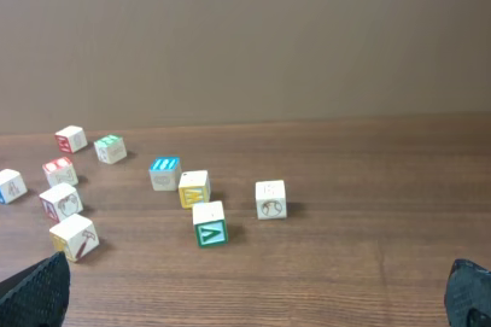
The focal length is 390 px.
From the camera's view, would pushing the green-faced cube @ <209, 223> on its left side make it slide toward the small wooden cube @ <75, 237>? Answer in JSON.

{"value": "no"}

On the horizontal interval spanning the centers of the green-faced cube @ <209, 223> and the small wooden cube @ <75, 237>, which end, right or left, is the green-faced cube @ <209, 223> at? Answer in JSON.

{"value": "right"}

